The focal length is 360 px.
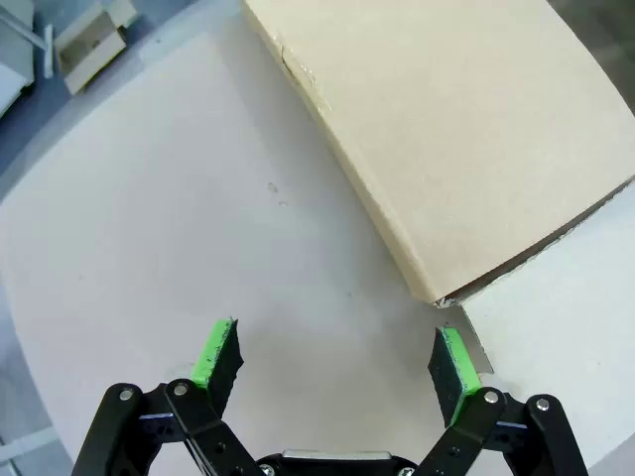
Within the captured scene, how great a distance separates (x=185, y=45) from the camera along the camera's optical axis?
281 mm

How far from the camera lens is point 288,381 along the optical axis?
241mm

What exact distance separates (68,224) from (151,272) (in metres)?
0.109

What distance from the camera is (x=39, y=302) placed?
10.91 inches

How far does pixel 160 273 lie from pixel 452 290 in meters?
0.219

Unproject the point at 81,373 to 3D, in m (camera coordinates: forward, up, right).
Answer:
(0.264, -0.118, -0.215)

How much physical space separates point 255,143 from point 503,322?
209mm

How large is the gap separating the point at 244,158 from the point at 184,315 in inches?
5.01

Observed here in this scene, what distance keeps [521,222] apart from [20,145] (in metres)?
2.061

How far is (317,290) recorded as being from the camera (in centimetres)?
24.4

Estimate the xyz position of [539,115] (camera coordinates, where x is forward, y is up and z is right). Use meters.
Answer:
(0.121, 0.053, 0.091)

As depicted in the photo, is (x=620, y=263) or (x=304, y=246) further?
(x=304, y=246)

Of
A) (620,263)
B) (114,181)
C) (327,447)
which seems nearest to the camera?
(620,263)

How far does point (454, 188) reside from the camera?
12.9cm

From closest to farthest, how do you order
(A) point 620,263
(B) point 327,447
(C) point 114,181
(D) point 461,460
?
1. (D) point 461,460
2. (A) point 620,263
3. (B) point 327,447
4. (C) point 114,181

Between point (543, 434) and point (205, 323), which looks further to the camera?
point (205, 323)

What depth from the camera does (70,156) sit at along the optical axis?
11.25 inches

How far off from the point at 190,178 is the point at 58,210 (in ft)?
0.503

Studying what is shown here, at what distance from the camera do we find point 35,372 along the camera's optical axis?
27.2cm

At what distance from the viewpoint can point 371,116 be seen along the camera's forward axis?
13.9 centimetres

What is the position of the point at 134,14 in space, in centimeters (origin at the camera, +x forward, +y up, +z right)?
(128.6, 107.7, -85.9)

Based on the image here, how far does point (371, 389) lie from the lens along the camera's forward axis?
0.765ft

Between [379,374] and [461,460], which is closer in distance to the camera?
[461,460]
